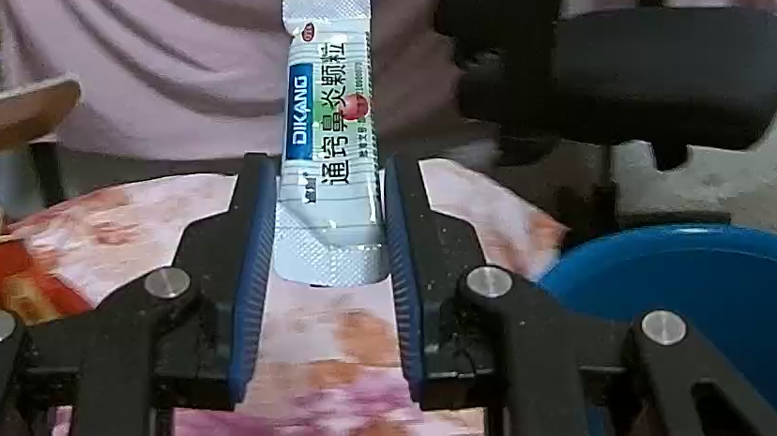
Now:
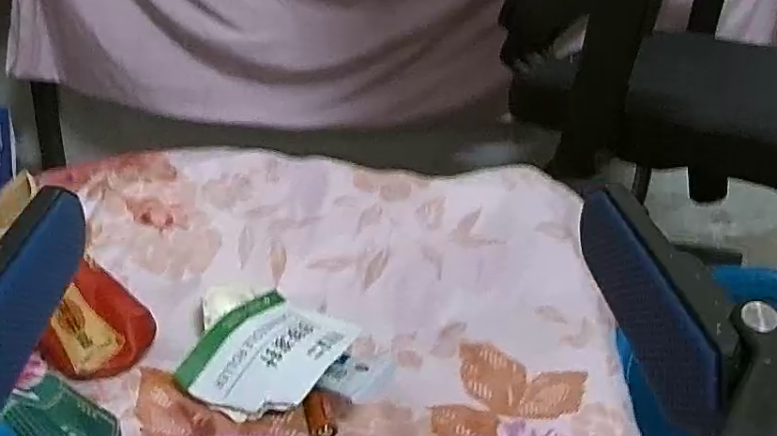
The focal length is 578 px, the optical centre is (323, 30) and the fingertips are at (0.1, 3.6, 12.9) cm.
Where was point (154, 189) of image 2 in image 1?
[110, 215]
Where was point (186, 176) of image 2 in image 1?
[137, 201]
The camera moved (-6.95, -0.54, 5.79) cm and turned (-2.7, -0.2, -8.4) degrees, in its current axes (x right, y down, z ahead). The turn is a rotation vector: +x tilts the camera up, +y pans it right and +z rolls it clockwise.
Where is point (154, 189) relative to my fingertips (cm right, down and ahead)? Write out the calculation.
In image 1: (110, 215)
Lens distortion: too large to triangulate
Estimated depth ≈ 35.2 cm
Right of the camera ≈ -10.9 cm
Down from the camera ≈ 10.3 cm
From the fingertips = (right, down, depth) − fingertips = (-10.9, 10.3, 35.2) − (0.1, 3.6, 12.9) = (-11.0, 6.7, 22.3) cm
Is that point where the fingertips would close? no
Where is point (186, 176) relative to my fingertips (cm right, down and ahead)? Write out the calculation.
In image 1: (137, 201)
Lens distortion: too large to triangulate
Estimated depth ≈ 36.5 cm
Right of the camera ≈ -9.1 cm
Down from the camera ≈ 9.7 cm
From the fingertips = (right, down, depth) − fingertips = (-9.1, 9.7, 36.5) − (0.1, 3.6, 12.9) = (-9.2, 6.1, 23.6) cm
Is that point where the fingertips would close? no
